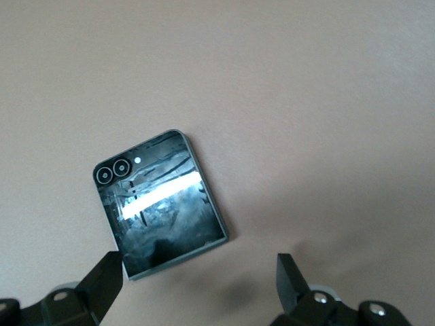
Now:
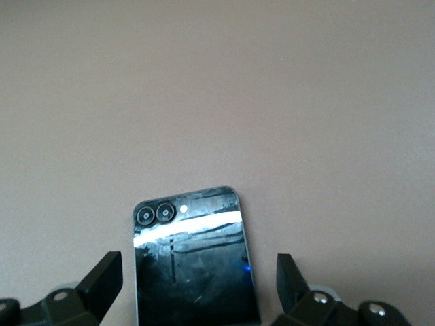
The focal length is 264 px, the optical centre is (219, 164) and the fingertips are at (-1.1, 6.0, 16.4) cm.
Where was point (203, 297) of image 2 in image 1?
[173, 231]
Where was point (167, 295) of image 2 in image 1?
[142, 237]
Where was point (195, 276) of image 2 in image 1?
[162, 215]
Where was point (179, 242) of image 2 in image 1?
[141, 191]
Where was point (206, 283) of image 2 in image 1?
[173, 219]
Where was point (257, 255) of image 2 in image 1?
[215, 185]
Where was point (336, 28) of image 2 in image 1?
out of view
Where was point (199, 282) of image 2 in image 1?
[167, 220]
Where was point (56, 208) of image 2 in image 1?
[23, 190]
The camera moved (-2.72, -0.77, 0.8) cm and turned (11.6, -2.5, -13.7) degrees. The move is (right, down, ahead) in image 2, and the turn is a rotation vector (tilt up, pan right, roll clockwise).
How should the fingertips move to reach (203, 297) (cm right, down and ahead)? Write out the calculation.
In image 1: (173, 231)
Lens distortion: small
With the camera's turn undone = (173, 231) rotated by (-11.6, 2.5, 13.7) degrees = (160, 278)
Disparity in x = 160 − 203 = -43 px
Pixels from centre = 160 − 219 = -59 px
Depth = (focal length × move right − pixels from centre × move ahead) ÷ disparity = (264 × (-2.72) − (-59) × 0.8) ÷ (-43) = (-718.08 − (-47.2)) ÷ (-43) = -670.88 ÷ (-43) = 15.6 cm
Right of the camera = (x − centre x) × depth ÷ focal length = (203 − 219) × 15.6 ÷ 264 = -0.9 cm
Down from the camera = (y − centre y) × depth ÷ focal length = (297 − 164) × 15.6 ÷ 264 = 7.9 cm
Offset = (right, down, depth) − fingertips = (-0.9, 7.9, 15.6) − (-1.1, 6.0, 16.4) = (0.2, 1.9, -0.8) cm
Between the fingers? no
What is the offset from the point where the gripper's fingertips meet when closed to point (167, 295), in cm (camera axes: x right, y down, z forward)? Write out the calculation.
In image 1: (142, 237)
Lens distortion: small
With the camera's turn undone = (142, 237) rotated by (-11.6, 2.5, 13.7) degrees = (127, 276)
Disparity in x = 127 − 167 = -40 px
Pixels from centre = 127 − 219 = -92 px
Depth = (focal length × move right − pixels from centre × move ahead) ÷ disparity = (264 × (-2.72) − (-92) × 0.8) ÷ (-40) = (-718.08 − (-73.6)) ÷ (-40) = -644.48 ÷ (-40) = 16.1 cm
Right of the camera = (x − centre x) × depth ÷ focal length = (167 − 219) × 16.1 ÷ 264 = -3.2 cm
Down from the camera = (y − centre y) × depth ÷ focal length = (295 − 164) × 16.1 ÷ 264 = 8.0 cm
Offset = (right, down, depth) − fingertips = (-3.2, 8.0, 16.1) − (-1.1, 6.0, 16.4) = (-2.1, 2.0, -0.3) cm
Between the fingers? no
